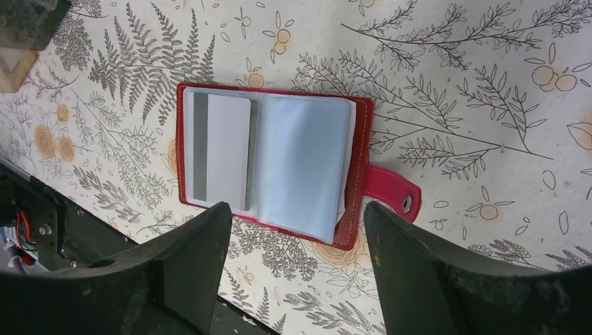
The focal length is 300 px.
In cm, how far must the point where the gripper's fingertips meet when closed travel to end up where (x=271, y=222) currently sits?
8.1

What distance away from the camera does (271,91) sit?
0.706 feet

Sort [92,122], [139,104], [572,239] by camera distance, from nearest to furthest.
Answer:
1. [572,239]
2. [139,104]
3. [92,122]

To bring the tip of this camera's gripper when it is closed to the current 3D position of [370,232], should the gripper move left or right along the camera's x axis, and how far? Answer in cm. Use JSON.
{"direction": "right", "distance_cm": 3.4}

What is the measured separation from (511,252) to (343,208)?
0.10 meters

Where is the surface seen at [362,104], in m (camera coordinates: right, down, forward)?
(0.039, -0.041, 0.186)

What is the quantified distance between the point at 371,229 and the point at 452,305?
0.238 ft

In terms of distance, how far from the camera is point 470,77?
164mm

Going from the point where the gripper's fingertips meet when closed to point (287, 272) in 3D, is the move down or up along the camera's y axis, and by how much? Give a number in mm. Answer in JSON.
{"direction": "down", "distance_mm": 64}

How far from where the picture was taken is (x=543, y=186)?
16.1 centimetres

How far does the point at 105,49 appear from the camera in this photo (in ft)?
0.91

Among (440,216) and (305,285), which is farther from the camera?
(305,285)

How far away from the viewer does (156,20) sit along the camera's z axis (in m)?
0.24

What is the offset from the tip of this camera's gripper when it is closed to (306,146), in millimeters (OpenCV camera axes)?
(6, -35, 51)

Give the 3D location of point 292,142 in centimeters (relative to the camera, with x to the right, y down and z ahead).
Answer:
(-0.4, -2.0, 20.4)

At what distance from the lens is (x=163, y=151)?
10.69 inches

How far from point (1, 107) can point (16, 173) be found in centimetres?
8.3

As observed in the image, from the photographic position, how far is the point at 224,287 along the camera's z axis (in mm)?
276

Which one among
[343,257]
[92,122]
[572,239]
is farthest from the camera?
[92,122]

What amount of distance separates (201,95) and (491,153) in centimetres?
19.5

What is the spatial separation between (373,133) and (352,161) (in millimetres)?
22

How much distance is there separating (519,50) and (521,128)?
0.04 meters

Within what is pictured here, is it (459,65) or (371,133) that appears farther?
(371,133)

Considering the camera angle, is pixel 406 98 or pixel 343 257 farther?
pixel 343 257

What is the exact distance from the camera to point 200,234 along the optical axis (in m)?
0.10

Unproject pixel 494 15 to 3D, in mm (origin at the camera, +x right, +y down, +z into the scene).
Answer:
(101, -81, 154)

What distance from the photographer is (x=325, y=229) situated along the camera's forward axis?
204mm
